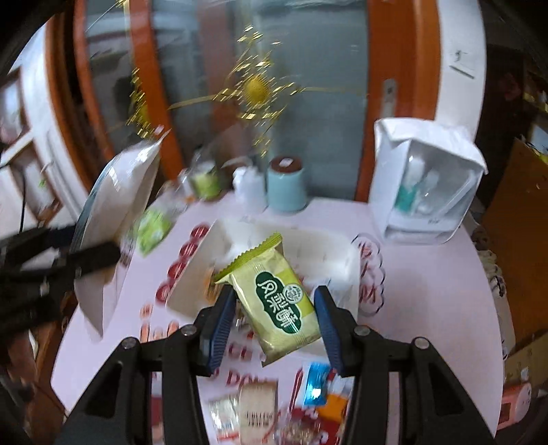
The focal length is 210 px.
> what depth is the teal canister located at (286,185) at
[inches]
20.9 in.
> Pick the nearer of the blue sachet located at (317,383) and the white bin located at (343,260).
The blue sachet.
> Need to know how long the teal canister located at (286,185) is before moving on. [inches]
6.2 in.
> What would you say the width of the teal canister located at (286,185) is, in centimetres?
10.1 cm.
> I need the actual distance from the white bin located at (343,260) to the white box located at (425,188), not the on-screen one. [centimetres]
25.6 cm.
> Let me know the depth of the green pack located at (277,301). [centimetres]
11.0 cm.
